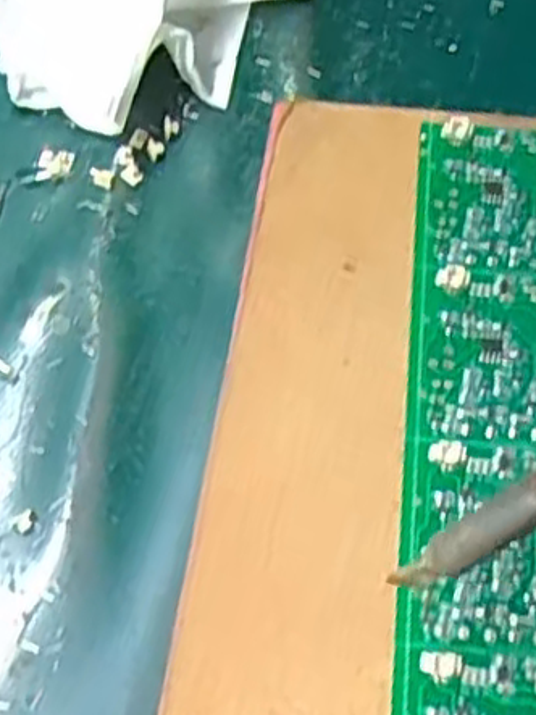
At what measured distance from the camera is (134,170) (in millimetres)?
300

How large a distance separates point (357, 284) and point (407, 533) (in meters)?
0.070

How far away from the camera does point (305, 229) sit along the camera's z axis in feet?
0.868

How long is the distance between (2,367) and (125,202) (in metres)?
0.061

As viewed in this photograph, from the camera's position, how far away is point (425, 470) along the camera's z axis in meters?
0.218

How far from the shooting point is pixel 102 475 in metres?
0.255

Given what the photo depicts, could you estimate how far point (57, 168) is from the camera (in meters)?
0.303

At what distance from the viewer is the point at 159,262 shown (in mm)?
285

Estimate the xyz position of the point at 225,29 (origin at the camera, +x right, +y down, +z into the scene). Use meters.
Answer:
(-0.013, -0.104, 0.323)

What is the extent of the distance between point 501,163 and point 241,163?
0.265 feet

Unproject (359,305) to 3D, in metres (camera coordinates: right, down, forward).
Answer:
(0.023, -0.013, 0.253)

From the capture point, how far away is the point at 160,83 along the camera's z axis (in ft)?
1.021

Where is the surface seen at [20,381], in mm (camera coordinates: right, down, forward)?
(-64, 6, 268)

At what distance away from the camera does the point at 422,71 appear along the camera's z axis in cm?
31.7

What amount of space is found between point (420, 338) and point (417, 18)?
0.465 feet

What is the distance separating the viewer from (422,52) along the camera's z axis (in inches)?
12.63
